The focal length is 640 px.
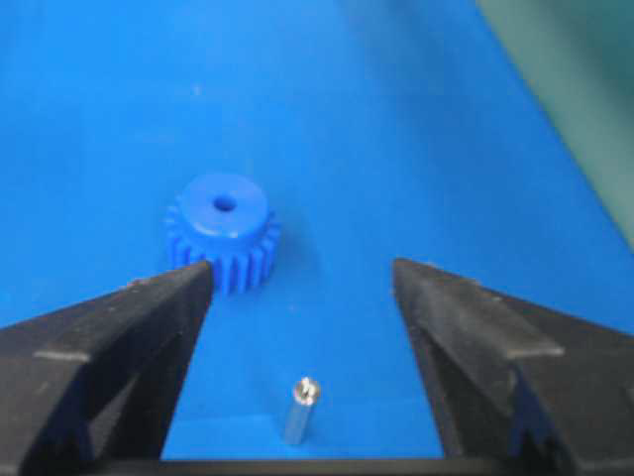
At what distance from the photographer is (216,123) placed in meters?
0.461

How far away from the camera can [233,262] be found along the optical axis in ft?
1.150

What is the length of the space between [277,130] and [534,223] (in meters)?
0.191

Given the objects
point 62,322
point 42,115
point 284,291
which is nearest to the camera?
point 62,322

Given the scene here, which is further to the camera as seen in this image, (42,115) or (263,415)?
(42,115)

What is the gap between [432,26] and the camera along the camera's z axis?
598 millimetres

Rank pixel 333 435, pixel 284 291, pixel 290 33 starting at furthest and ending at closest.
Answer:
pixel 290 33, pixel 284 291, pixel 333 435

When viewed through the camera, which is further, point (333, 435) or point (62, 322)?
point (333, 435)

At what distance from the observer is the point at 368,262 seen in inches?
15.56

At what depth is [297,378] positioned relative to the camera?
1.102 ft

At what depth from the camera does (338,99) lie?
50.2 centimetres

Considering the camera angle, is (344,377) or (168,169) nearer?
(344,377)

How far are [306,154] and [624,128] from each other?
0.792ft

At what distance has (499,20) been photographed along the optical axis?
61.5 centimetres

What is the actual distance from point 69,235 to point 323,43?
0.944 feet

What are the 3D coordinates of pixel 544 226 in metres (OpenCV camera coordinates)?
(0.158, -0.014, 0.440)

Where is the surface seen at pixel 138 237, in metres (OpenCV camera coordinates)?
(-0.104, -0.006, 0.382)

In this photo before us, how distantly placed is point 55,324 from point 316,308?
0.275m

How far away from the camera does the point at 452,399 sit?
4.93 inches

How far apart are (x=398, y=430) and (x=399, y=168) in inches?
7.94

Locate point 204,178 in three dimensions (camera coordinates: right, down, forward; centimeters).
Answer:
(-6.2, -3.9, 36.7)

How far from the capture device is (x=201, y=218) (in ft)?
1.125

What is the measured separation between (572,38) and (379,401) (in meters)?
0.381
